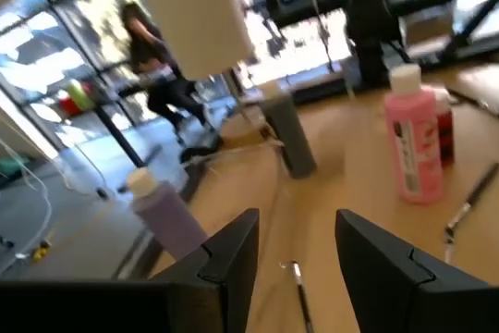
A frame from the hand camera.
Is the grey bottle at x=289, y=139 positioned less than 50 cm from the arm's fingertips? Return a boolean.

True

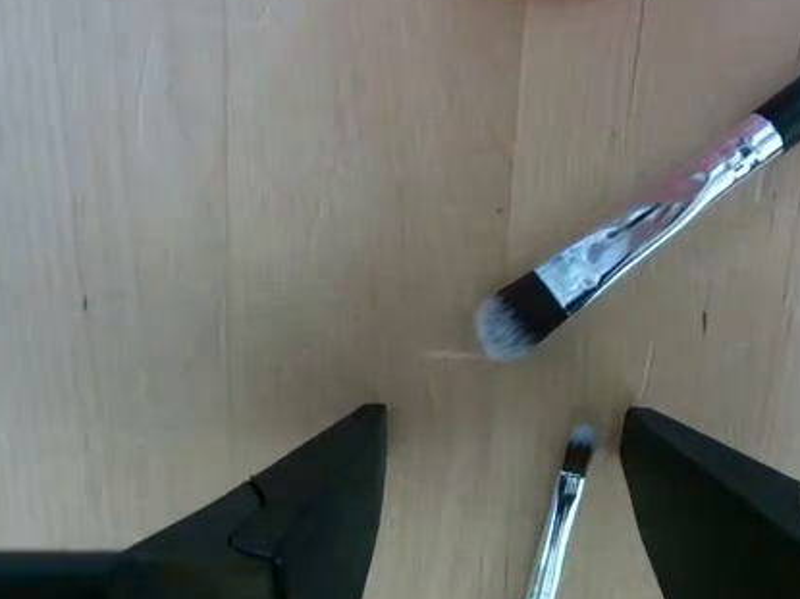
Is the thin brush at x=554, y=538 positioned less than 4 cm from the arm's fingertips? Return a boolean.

True

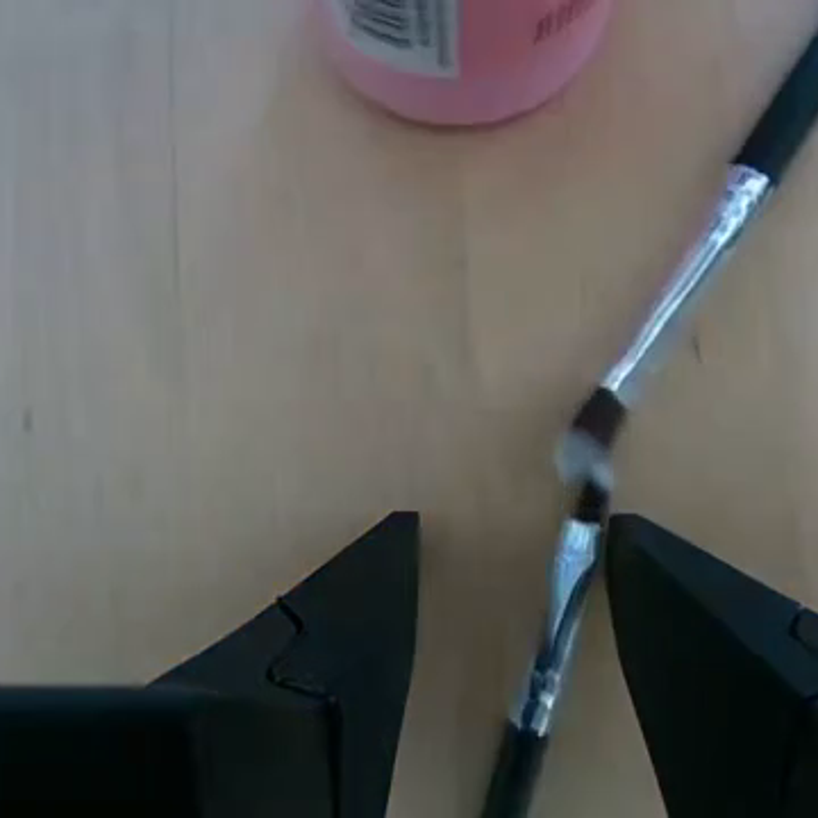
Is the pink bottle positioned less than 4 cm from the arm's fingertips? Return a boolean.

False

